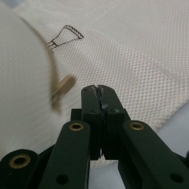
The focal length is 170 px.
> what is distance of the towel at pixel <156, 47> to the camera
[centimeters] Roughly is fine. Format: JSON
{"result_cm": 22}
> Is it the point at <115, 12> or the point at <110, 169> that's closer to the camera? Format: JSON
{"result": "point at <110, 169>"}
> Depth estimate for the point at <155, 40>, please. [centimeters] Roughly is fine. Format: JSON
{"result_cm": 23}
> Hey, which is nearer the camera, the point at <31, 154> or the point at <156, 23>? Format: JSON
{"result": "point at <31, 154>"}
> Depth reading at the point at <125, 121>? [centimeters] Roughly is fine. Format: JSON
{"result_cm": 8}
